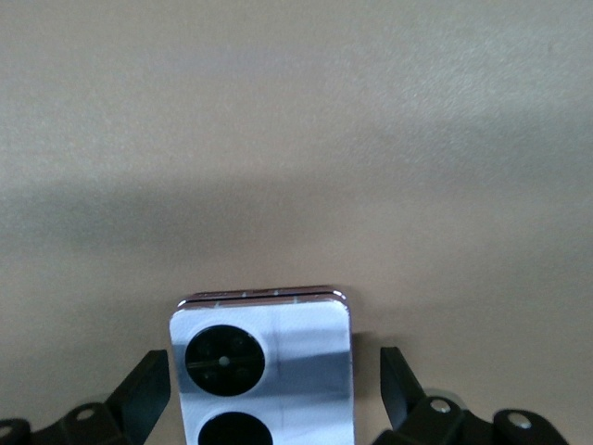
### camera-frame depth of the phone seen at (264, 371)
14.3 centimeters.

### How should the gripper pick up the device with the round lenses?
Gently by its side edges, avoiding the lenses.

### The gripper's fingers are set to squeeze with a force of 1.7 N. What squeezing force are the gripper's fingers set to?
1.7 N

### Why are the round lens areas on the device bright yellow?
They aren't yellow; the round lens areas are black.

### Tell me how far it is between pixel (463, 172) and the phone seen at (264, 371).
11.6 centimeters.

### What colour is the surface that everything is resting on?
Beige or greyish tan

